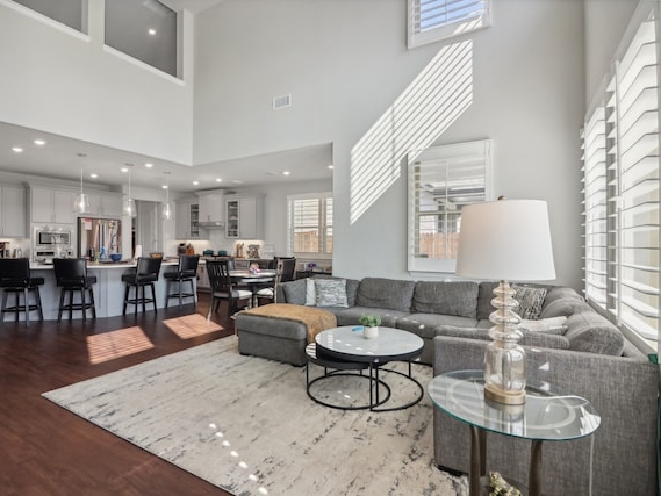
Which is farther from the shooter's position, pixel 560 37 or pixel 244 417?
pixel 560 37

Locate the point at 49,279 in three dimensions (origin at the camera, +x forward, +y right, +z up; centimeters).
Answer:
(572, -459, -51)

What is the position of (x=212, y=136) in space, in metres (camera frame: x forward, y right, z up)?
(6.21, -2.08, 1.96)

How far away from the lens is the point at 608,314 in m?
2.66

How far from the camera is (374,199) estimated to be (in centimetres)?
485

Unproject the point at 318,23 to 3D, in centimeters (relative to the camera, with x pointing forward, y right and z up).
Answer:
(520, -17, 327)

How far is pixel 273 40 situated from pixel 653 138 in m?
5.29

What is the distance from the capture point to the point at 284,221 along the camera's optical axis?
8399 millimetres

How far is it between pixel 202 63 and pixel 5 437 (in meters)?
6.17

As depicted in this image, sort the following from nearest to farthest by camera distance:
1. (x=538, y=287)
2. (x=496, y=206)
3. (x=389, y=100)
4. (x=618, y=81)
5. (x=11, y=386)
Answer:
(x=496, y=206), (x=618, y=81), (x=11, y=386), (x=538, y=287), (x=389, y=100)

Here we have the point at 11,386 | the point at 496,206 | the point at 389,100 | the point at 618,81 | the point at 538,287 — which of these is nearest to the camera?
the point at 496,206

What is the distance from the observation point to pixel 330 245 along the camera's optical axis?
7.78 meters

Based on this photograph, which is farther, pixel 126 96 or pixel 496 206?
pixel 126 96

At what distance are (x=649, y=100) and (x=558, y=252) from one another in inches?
84.0

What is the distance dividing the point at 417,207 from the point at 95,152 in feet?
16.7

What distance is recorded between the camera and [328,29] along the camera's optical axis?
512 centimetres

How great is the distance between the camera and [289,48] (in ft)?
17.9

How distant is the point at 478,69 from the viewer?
165 inches

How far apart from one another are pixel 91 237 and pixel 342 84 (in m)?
6.83

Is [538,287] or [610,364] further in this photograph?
[538,287]

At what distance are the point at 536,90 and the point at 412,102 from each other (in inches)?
53.0

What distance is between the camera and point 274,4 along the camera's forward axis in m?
5.61

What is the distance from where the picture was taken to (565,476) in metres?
1.71
